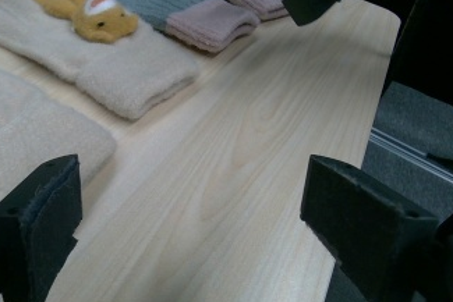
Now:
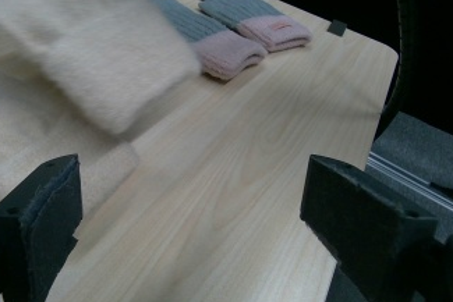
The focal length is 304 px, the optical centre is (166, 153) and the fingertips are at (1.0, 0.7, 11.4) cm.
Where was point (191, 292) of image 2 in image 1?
[178, 292]
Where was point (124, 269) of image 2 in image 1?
[102, 268]
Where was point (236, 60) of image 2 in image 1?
[225, 30]
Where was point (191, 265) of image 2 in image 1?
[177, 261]
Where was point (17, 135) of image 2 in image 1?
out of view
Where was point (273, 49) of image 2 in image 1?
[266, 17]
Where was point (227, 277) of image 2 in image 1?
[218, 273]
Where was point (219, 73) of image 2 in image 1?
[206, 44]
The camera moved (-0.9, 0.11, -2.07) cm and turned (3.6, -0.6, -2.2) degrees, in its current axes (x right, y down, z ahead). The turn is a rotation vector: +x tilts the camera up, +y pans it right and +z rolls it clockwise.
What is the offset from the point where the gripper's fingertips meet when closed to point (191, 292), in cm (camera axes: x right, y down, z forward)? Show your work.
Match in image 1: (178, 292)
Lens distortion: small
Without the rotation = (178, 292) rotated by (-3.6, 0.6, 2.2) degrees = (176, 316)
Parallax in y = 316 - 292 = 24 px
Pixels from centre = 316 - 153 = 163 px
Depth = (focal length * move down - pixels from centre * move ahead) / parallax = (304 * 0.11 - 163 * (-2.07)) / 24 = (33.44 - (-337.41)) / 24 = 370.85 / 24 = 15.5 cm
Right of the camera = (x - centre x) * depth / focal length = (191 - 166) * 15.5 / 304 = 1.3 cm
Down from the camera = (y - centre y) * depth / focal length = (292 - 153) * 15.5 / 304 = 7.1 cm
From the fingertips = (right, down, depth) - fingertips = (1.3, 7.1, 15.5) - (1.0, 0.7, 11.4) = (0.3, 6.4, 4.1) cm
Would the fingertips close on that exact spot? no
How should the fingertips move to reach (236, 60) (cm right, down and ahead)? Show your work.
Match in image 1: (225, 30)
Lens distortion: small
Without the rotation = (225, 30) rotated by (-3.6, 0.6, 2.2) degrees = (231, 54)
Parallax in y = 54 - 60 = -6 px, too small to triangulate
Depth: about 26.6 cm
Right of the camera = (x - centre x) * depth / focal length = (236 - 166) * 26.6 / 304 = 6.1 cm
Down from the camera = (y - centre y) * depth / focal length = (60 - 153) * 26.6 / 304 = -8.1 cm
From the fingertips = (right, down, depth) - fingertips = (6.1, -8.1, 26.6) - (1.0, 0.7, 11.4) = (5.1, -8.8, 15.2) cm
Would the fingertips close on that exact spot? no
